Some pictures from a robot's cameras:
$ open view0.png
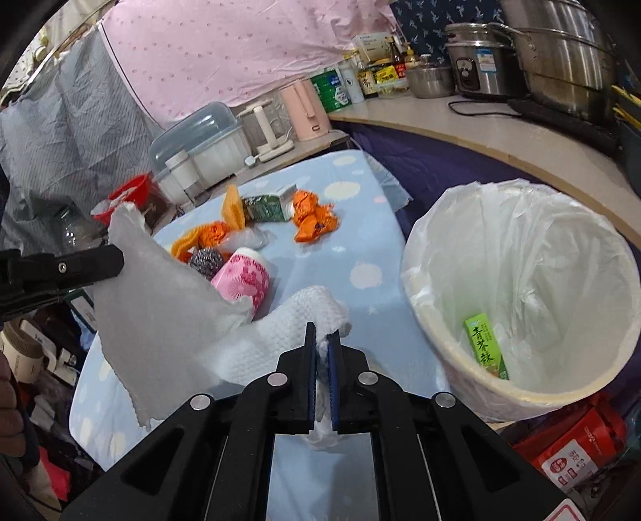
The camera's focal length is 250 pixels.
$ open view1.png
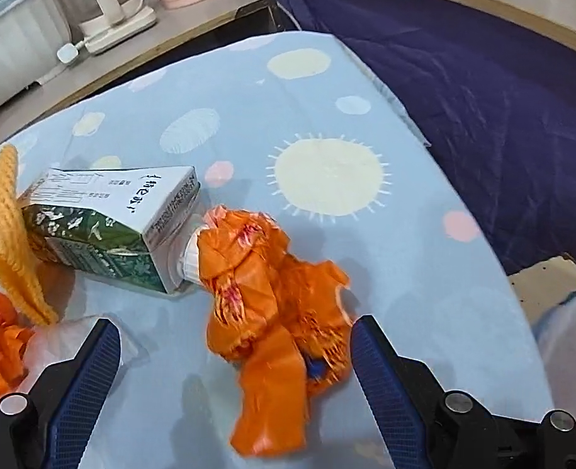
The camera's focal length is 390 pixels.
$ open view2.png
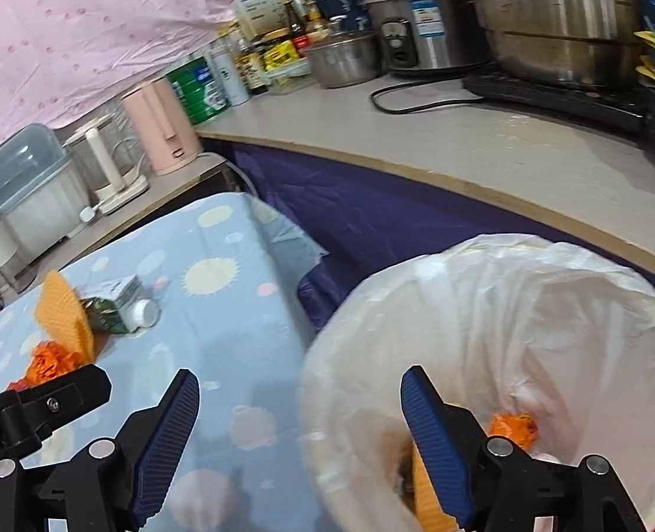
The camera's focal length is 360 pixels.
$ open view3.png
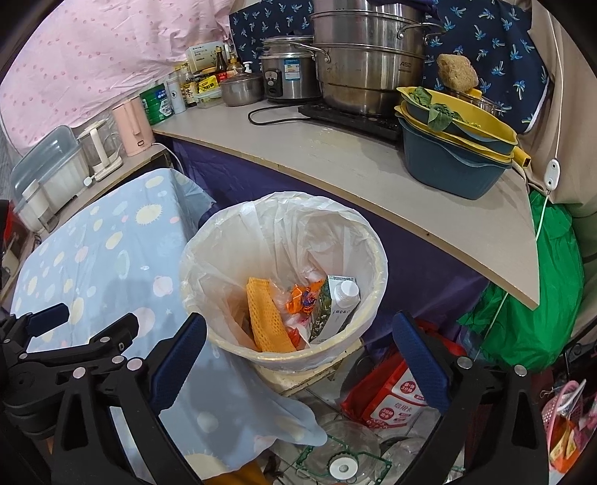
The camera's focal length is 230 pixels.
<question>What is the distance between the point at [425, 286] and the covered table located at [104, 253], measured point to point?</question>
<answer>68.0 cm</answer>
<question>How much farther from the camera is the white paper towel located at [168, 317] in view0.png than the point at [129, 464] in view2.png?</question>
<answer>6.6 cm</answer>
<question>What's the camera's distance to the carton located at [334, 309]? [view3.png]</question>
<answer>31.8 cm</answer>
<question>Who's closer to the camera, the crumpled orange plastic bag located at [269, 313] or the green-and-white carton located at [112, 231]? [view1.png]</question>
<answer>the crumpled orange plastic bag</answer>
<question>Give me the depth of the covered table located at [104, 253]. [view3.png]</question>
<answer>33.1 cm</answer>
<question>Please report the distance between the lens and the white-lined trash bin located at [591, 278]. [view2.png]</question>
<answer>21.7 cm</answer>
